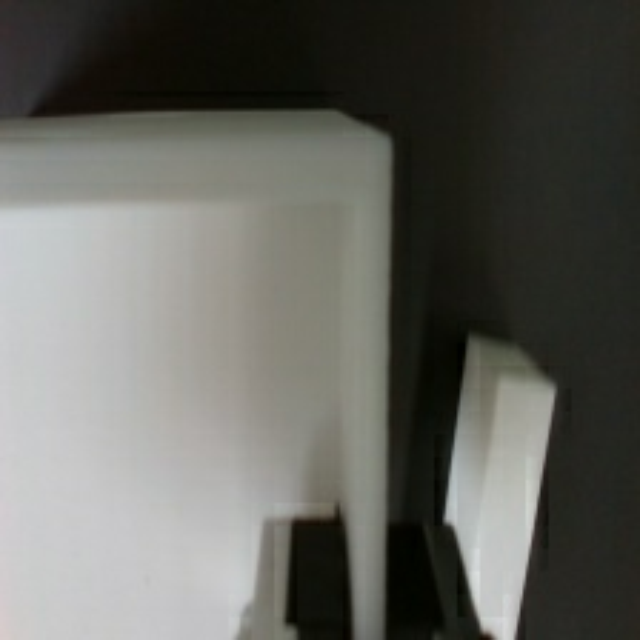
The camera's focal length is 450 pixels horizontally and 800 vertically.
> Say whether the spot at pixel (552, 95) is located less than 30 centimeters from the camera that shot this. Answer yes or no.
Yes
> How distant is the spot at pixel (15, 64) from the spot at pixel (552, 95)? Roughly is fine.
20 centimeters
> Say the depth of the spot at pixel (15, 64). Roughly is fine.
16 centimeters
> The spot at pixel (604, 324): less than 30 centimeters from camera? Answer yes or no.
Yes
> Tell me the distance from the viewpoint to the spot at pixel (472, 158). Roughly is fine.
17 centimeters
